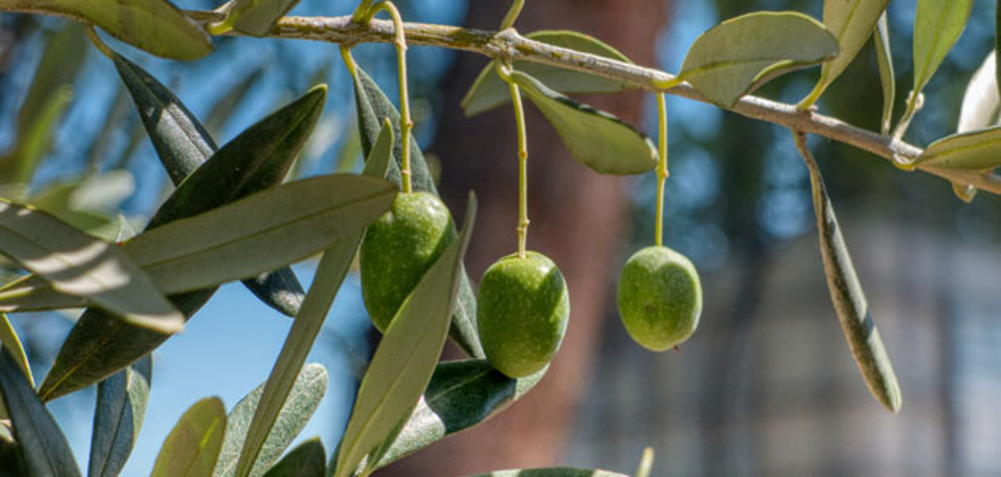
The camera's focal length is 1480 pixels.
[INFO] the olive leaf at (132,344) len: 6 cm
[INFO] bigger object the olive stem at (520,158) | the sunlit leaf at (421,182): the sunlit leaf
[INFO] distance from camera to the sunlit leaf at (421,182): 25 cm
[INFO] farther object (the thin stalk at (661,170) | the olive fruit at (402,252)): the thin stalk
[INFO] the thin stalk at (661,170) longest dimension: 3 cm
[INFO] distance between the thin stalk at (661,170) and the sunlit leaf at (421,182): 4 cm
